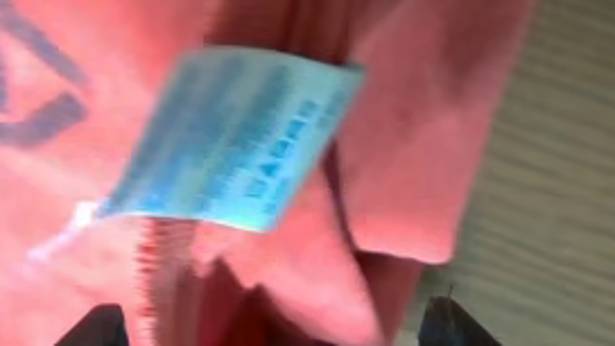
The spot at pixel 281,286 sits 5.7 inches from the camera.
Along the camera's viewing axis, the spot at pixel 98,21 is 4.4 inches out.
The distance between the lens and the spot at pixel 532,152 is 7.4 inches.
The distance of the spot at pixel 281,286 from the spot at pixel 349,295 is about 0.5 inches.
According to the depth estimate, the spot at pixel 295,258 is 5.5 inches from the camera.
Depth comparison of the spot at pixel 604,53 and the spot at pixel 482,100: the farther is the spot at pixel 604,53.
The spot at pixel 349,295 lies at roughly 5.7 inches from the camera.
